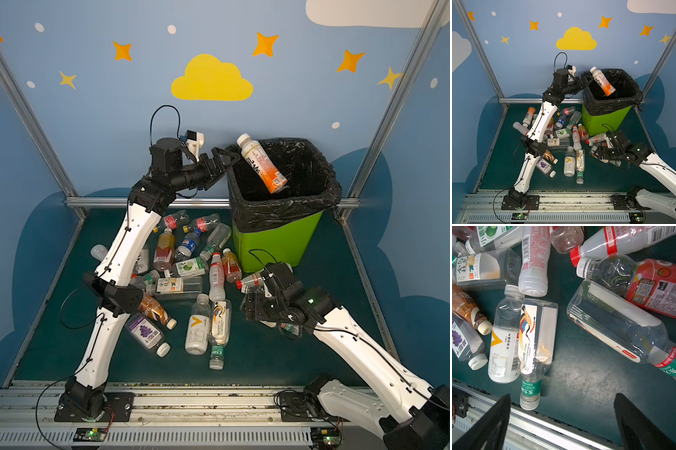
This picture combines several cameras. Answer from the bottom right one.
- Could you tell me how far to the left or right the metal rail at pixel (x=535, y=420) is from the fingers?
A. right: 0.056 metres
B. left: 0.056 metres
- B
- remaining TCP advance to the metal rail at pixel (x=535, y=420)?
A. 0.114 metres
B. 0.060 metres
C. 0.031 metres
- A
